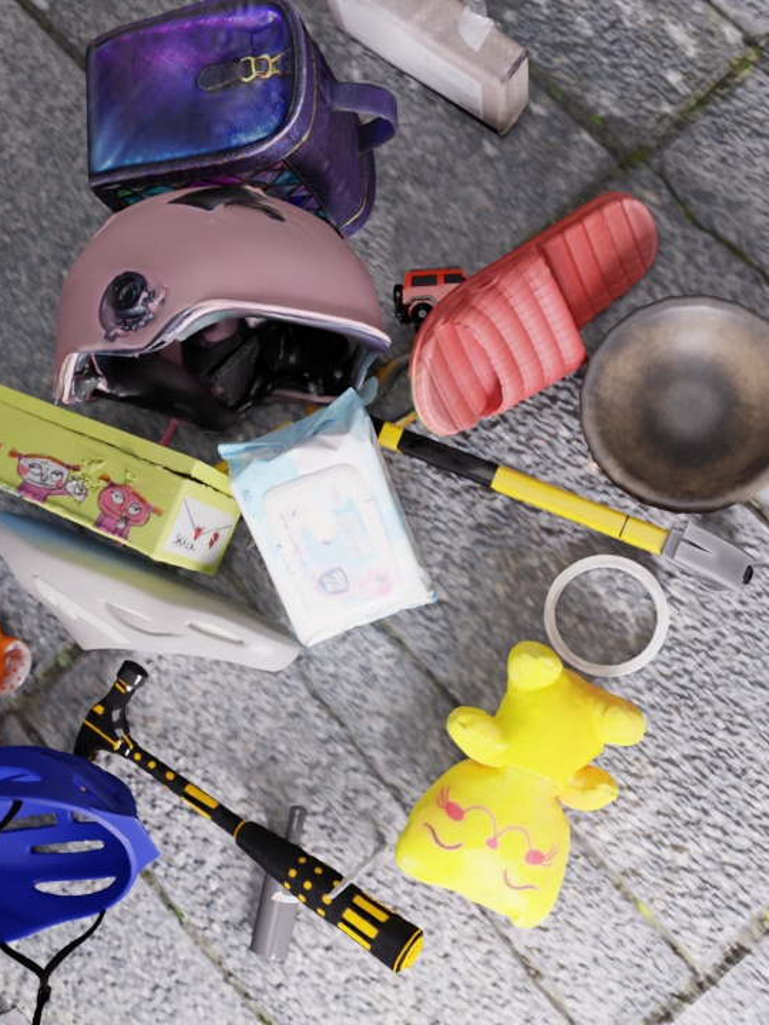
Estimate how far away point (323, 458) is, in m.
1.04
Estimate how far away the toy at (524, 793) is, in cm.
95.8
